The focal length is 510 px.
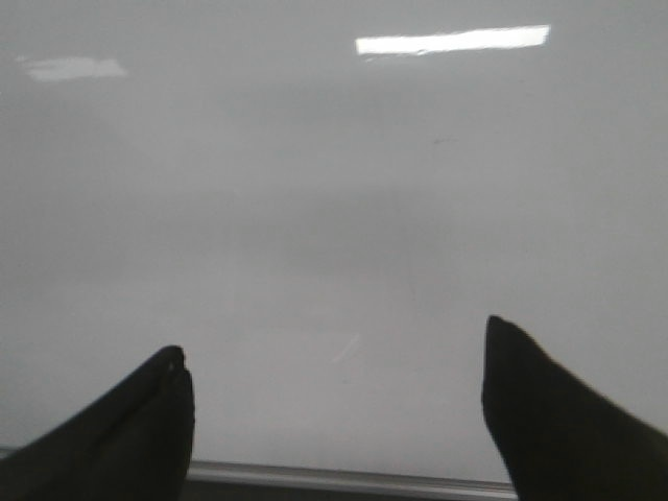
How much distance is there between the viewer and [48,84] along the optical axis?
12.78 inches

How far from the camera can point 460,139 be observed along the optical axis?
0.970 feet

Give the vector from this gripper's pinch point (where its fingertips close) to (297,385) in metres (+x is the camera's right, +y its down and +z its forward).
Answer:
(-0.026, 0.072, 0.248)

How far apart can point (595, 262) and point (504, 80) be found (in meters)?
0.120

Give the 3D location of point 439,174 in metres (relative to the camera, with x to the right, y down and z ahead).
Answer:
(0.064, -0.037, 0.303)

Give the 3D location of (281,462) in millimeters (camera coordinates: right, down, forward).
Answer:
(-38, 171, 395)

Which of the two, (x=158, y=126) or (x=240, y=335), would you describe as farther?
(x=240, y=335)

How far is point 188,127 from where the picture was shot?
0.316m

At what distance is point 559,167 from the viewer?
293 millimetres

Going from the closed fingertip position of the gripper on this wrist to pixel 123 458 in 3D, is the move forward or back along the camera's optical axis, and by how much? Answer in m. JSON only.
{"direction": "back", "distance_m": 0.035}

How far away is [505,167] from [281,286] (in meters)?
0.158

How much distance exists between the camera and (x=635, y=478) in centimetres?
6.4

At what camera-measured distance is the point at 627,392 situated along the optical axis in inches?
12.90

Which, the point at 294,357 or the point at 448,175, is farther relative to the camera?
the point at 294,357

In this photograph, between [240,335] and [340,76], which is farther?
[240,335]

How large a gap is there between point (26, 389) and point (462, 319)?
1.112 ft

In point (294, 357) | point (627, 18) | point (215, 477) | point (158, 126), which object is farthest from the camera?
point (215, 477)

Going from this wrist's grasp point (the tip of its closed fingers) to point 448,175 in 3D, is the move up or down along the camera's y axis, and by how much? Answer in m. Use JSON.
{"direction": "up", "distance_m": 0.069}

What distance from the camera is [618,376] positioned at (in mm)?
325

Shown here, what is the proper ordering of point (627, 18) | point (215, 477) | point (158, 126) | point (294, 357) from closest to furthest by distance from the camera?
point (627, 18), point (158, 126), point (294, 357), point (215, 477)

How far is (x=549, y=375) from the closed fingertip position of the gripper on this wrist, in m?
0.044

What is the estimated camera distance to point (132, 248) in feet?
1.147

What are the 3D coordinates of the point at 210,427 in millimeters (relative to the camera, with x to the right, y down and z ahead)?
(-91, 143, 392)

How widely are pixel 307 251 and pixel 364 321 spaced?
61mm

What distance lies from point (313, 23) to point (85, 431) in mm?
259

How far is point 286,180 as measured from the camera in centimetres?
31.7

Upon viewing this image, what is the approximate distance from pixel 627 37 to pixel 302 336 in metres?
0.258
